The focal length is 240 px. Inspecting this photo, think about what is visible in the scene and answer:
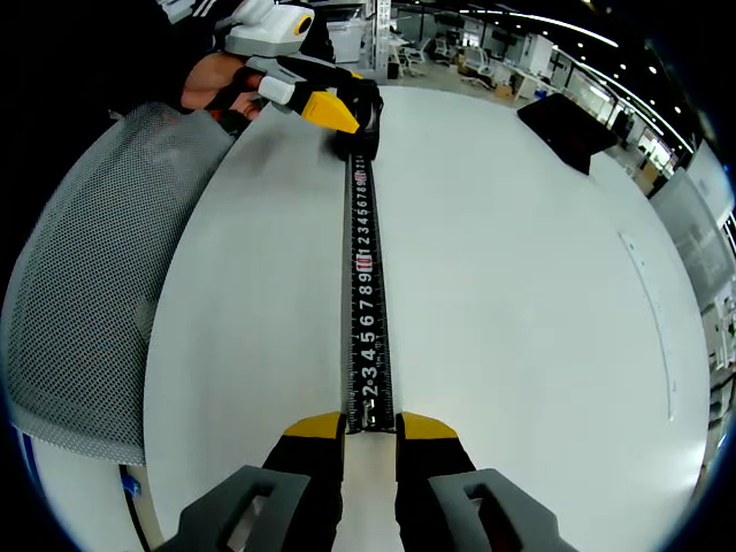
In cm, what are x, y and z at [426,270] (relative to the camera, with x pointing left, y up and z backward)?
(-4.0, 1.6, -17.1)

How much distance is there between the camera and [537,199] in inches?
8.43

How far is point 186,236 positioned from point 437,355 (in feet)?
0.81

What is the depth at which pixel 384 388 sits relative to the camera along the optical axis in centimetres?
12.2

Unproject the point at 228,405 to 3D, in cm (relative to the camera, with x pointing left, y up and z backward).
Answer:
(9.0, -7.1, -12.4)

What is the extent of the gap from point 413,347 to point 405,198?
0.13m

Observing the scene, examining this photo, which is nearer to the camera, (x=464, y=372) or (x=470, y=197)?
(x=464, y=372)

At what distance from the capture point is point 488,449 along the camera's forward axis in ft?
0.38

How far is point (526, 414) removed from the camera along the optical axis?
12.2cm

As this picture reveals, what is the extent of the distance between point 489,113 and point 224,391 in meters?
0.59

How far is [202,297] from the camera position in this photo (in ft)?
0.52

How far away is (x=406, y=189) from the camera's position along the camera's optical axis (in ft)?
0.70

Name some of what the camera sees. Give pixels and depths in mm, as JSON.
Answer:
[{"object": "blade", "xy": [366, 266], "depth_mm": 163}]

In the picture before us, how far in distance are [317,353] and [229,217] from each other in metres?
0.16

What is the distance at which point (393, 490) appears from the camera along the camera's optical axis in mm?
105

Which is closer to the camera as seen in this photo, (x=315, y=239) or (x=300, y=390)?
(x=300, y=390)

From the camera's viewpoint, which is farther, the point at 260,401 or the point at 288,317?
the point at 288,317

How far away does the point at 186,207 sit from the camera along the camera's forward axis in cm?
23.3
